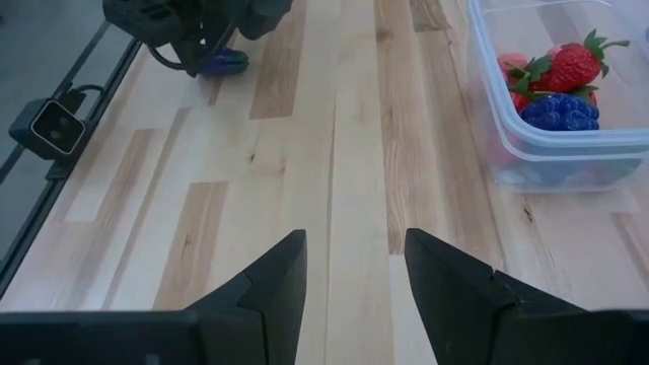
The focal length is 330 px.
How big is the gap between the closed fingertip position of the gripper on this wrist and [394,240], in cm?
14.3

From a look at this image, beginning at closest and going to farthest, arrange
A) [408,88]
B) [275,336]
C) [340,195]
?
1. [275,336]
2. [340,195]
3. [408,88]

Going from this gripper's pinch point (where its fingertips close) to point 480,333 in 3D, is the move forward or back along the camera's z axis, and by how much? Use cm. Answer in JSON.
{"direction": "back", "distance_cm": 4.5}

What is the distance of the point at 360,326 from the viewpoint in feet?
0.709

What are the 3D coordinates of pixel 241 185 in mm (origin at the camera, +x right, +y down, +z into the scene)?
(-75, 0, 294)

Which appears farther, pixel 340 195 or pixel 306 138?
pixel 306 138

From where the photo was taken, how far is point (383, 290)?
0.226 metres

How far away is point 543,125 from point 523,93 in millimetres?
46

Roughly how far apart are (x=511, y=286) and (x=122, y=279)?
28.6 cm

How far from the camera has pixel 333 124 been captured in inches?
12.46

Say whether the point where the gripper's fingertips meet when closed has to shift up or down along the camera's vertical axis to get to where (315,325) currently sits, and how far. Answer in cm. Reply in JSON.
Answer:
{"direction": "down", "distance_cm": 7.6}

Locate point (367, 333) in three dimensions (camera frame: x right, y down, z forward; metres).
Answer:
(0.027, 0.096, 0.213)

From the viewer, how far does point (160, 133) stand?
347 mm

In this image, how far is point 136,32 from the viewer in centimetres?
27.6

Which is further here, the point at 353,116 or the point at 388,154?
the point at 353,116

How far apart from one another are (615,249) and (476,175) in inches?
3.91

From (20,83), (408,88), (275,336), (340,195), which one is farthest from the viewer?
(20,83)

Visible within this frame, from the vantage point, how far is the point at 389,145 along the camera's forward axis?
29.3cm

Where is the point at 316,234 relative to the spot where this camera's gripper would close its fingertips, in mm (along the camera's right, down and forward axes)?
(-18, 20, 148)

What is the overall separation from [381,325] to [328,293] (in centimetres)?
4.2

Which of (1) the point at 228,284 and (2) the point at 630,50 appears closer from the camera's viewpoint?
(1) the point at 228,284

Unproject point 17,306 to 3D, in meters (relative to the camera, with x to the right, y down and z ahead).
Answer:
(-0.248, 0.098, 0.263)

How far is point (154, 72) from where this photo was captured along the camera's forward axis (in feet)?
1.345

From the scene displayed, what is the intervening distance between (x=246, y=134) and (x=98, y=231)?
0.158 metres

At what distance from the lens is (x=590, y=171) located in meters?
0.210

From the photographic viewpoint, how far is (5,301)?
10.50 inches

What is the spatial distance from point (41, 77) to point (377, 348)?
2.654m
